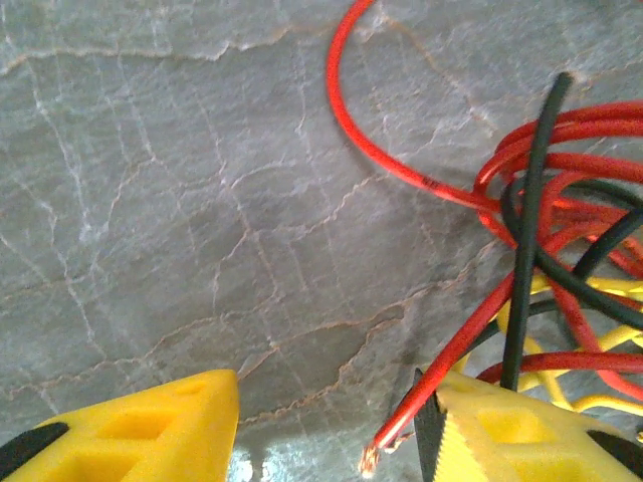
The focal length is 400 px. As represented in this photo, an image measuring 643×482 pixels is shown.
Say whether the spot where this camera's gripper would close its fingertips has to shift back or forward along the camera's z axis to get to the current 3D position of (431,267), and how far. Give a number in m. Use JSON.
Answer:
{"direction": "forward", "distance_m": 0.018}

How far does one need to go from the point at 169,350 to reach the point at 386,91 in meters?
0.090

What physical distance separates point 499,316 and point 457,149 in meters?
0.048

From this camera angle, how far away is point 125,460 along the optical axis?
58 mm

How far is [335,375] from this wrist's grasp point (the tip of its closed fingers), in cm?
1.5

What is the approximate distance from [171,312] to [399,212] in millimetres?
66

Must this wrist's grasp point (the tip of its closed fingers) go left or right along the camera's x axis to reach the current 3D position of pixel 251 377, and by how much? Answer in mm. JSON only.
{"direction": "left", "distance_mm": 18}

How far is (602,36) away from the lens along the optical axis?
119 millimetres

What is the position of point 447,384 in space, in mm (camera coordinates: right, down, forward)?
(27, 29, 80)

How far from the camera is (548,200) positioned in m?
0.088

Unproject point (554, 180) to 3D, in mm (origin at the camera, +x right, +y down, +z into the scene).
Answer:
(54, -14, 90)

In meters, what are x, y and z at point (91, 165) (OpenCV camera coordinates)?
(-0.055, -0.019, 0.097)

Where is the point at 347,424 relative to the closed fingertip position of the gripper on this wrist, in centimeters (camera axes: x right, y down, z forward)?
(0.7, 1.6, 1.5)

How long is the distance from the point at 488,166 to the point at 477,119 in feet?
0.062

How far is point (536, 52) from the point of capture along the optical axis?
0.379 ft

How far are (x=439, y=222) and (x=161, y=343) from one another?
3.21 inches

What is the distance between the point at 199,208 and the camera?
0.101m

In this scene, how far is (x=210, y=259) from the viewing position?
10.2 centimetres

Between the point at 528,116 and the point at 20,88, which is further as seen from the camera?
the point at 528,116

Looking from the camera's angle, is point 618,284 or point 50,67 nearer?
point 50,67

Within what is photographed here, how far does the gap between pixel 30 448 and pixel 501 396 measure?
3.15 inches

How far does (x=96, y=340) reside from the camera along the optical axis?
9.8 centimetres

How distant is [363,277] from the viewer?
0.108 metres

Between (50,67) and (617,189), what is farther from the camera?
(617,189)

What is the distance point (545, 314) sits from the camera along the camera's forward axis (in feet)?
0.385
